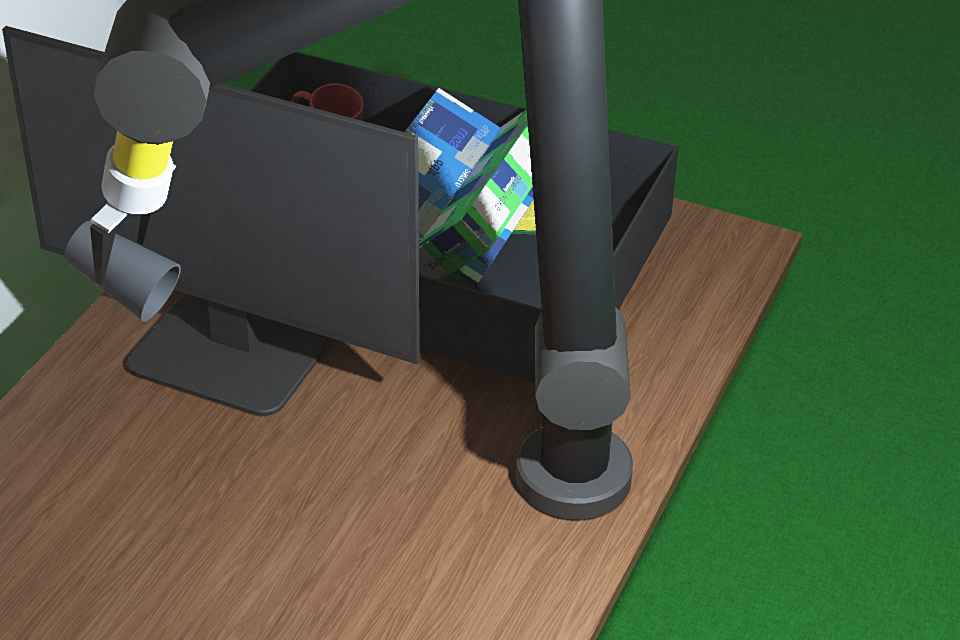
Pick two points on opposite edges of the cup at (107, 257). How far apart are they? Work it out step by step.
Actual size ≈ 12.5 cm
Edge pixels: (73, 234), (168, 297)
Size in pixels = √((168 − 73)² + (297 − 234)²) = 114 px
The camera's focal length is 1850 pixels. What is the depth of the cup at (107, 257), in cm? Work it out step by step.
Distance = focal length × actual size / size in pixels = 1850 × 12.5 / 114 = 202.9 cm
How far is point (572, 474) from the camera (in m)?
2.163
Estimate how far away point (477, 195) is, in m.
2.355
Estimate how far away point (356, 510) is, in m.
2.181
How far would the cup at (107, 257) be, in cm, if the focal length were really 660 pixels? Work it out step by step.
Distance = focal length × actual size / size in pixels = 660 × 12.5 / 114 = 72.4 cm
